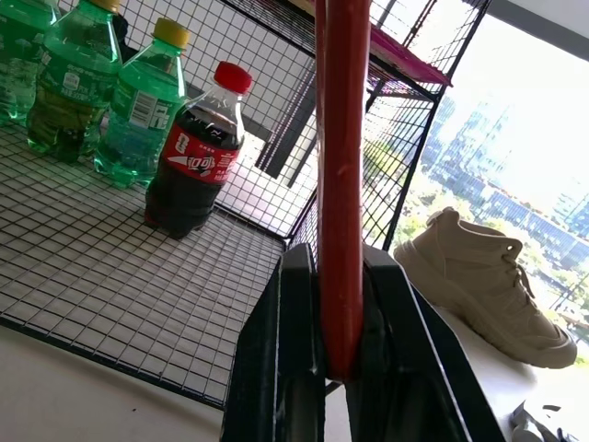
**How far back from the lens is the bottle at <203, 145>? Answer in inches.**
11.3in

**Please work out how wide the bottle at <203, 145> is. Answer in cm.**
5.6cm

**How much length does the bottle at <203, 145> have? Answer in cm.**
15.0cm

